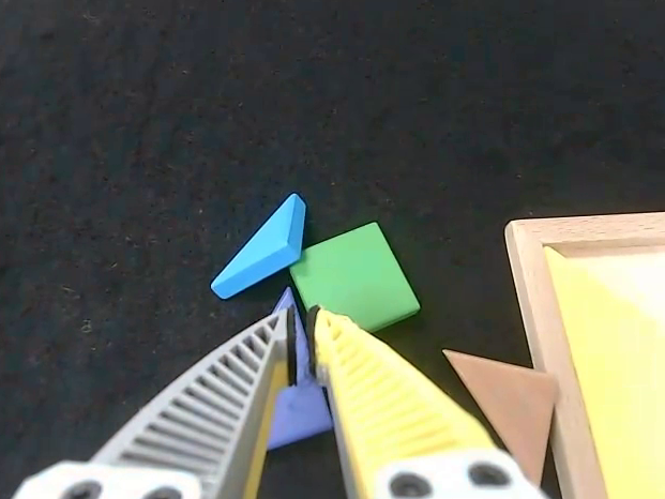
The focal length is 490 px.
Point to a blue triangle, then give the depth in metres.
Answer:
[261, 252], 0.164 metres

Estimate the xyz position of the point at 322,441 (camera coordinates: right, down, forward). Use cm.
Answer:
(-0.3, 6.1, 15.6)

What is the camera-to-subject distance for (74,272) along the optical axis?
177mm

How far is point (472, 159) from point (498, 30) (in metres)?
0.072

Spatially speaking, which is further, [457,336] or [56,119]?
[56,119]

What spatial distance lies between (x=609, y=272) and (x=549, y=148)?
0.183ft

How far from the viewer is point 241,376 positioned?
10.4cm

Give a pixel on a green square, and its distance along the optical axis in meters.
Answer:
[356,274], 0.168 meters

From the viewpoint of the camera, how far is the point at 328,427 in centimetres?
14.9

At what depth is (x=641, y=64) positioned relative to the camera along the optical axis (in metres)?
0.220

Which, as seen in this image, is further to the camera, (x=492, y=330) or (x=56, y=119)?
(x=56, y=119)

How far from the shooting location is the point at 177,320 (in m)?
0.171

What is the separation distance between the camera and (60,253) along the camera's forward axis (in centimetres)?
18.0

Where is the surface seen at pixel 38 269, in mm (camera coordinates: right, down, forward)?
(-108, 7, 177)

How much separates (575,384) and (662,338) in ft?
0.123

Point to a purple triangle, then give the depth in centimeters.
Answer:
[293, 412], 14.9 centimeters

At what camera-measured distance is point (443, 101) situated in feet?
0.690

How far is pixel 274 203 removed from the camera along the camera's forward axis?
0.622 feet

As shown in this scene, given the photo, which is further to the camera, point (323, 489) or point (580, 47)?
point (580, 47)

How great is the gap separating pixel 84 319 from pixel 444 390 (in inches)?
4.99
